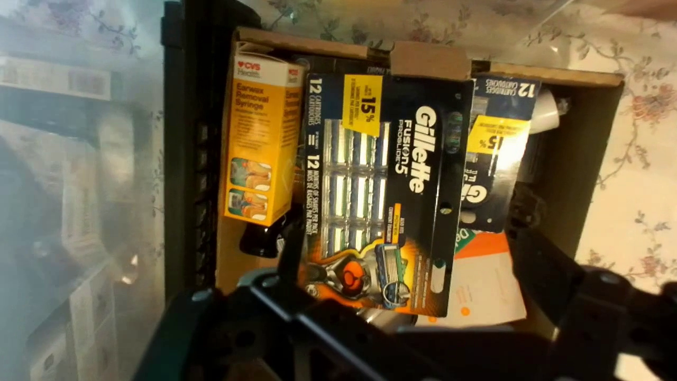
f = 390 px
Q: open gripper how much for the yellow earwax syringe box, in centimetres?
A: Approx. 5.9 centimeters
Q: Check the length of the yellow earwax syringe box. I need it in centimetres.
A: Approx. 13.2 centimeters
Q: What distance separates the yellow earwax syringe box from the camera, in centimetres?
A: Approx. 30.2 centimeters
